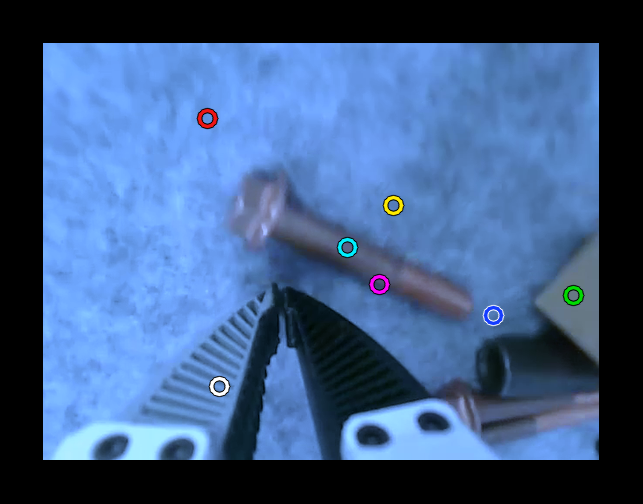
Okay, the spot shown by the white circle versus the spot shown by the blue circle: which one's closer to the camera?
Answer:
the spot shown by the white circle
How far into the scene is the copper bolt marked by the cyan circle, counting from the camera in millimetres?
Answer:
about 118 millimeters
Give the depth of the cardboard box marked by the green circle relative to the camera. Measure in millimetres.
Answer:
about 126 millimeters
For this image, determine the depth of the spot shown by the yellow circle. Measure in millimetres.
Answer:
about 121 millimeters
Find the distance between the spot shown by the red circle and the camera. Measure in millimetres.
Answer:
about 107 millimeters
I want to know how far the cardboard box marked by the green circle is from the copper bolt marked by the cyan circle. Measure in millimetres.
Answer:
about 75 millimeters
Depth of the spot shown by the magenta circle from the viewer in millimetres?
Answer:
about 126 millimeters
